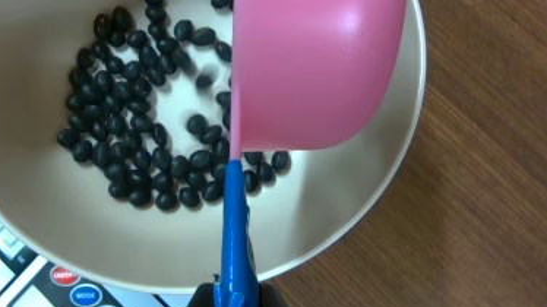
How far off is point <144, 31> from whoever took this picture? Looks like 21.9 centimetres.
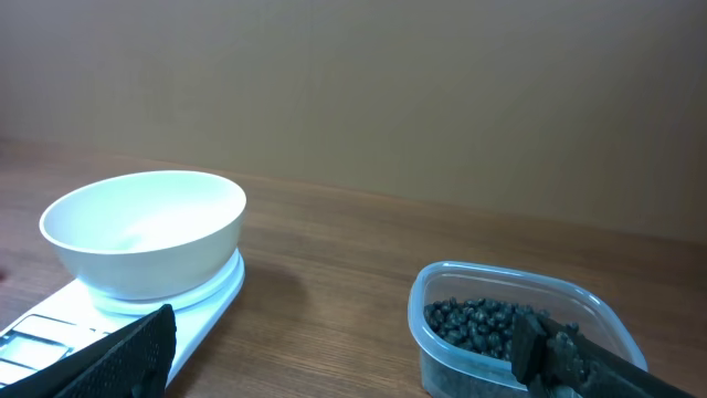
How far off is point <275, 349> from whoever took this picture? Looks like 31.9 centimetres.
